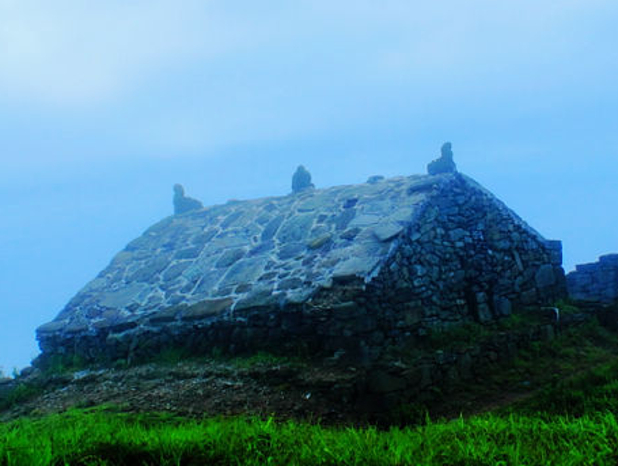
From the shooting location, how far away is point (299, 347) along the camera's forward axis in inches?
440

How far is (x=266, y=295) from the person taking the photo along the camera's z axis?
12.3 meters

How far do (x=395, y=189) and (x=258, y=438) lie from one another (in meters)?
9.08

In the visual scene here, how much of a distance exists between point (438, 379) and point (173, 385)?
4.12 meters

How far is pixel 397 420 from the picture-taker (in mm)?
9363

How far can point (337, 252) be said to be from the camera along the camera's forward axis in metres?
12.6

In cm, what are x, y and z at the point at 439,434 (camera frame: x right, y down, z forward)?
(120, 186, 601)

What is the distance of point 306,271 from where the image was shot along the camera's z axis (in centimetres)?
1255

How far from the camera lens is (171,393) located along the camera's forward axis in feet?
32.4

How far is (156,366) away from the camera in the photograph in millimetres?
12233

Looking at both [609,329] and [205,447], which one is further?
[609,329]

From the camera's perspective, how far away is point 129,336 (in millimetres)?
13717

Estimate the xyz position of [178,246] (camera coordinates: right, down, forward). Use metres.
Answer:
(-3.21, 0.34, 16.76)

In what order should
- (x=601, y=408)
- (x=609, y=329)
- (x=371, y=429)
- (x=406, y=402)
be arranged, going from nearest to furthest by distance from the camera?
(x=371, y=429)
(x=601, y=408)
(x=406, y=402)
(x=609, y=329)

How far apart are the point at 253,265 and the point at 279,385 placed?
4.28 metres

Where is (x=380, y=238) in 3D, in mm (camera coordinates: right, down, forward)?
(1356, 108, 12311)

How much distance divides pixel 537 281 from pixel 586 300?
3.57 ft

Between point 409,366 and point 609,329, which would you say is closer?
point 409,366

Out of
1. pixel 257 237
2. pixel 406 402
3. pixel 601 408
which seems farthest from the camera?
pixel 257 237

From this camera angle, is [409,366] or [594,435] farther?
[409,366]

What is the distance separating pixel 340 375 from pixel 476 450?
4.83m

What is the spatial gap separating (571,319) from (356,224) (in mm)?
4778

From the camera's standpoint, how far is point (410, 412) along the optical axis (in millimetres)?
9507
